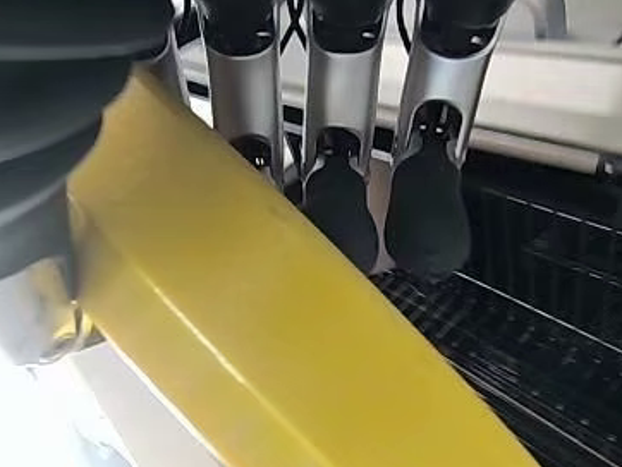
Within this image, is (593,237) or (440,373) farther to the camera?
(593,237)

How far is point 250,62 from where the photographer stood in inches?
5.13

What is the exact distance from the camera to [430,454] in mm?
90

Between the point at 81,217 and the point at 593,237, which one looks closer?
the point at 81,217

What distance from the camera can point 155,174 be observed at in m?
0.088

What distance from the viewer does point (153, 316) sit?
3.36 inches

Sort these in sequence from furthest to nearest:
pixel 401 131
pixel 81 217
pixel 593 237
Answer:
pixel 593 237 → pixel 401 131 → pixel 81 217

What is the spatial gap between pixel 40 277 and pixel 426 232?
0.296 ft

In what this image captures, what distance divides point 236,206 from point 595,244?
0.468m

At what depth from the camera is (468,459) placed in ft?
0.299

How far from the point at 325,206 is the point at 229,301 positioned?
5.8 cm

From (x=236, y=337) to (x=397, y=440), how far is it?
0.031 meters

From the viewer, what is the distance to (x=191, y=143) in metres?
0.091

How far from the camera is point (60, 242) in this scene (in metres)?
0.077

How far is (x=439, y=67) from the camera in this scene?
0.132m

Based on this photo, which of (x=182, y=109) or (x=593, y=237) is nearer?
(x=182, y=109)

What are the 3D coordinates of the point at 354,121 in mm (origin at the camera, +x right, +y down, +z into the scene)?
(12, -30, 147)

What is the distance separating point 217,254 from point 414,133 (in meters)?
0.076

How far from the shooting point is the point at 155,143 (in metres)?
0.089

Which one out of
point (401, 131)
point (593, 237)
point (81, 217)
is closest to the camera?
point (81, 217)

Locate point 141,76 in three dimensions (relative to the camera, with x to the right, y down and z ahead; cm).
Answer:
(-2.9, -2.7, 9.1)

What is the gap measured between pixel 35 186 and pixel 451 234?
4.01 inches

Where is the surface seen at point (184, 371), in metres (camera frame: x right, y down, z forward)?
(-0.020, 0.022, 0.087)
